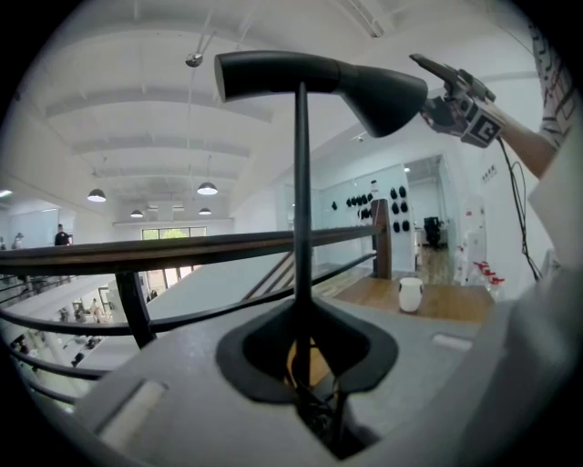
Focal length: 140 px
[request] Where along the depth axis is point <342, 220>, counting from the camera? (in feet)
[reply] It's 13.8 ft away.
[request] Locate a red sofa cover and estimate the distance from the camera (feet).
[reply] I'd need a view that shows the red sofa cover, and this one doesn't.
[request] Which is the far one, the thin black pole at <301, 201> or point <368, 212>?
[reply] Farther: point <368, 212>
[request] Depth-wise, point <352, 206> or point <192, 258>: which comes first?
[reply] That's point <192, 258>.
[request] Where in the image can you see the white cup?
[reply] <409, 294>
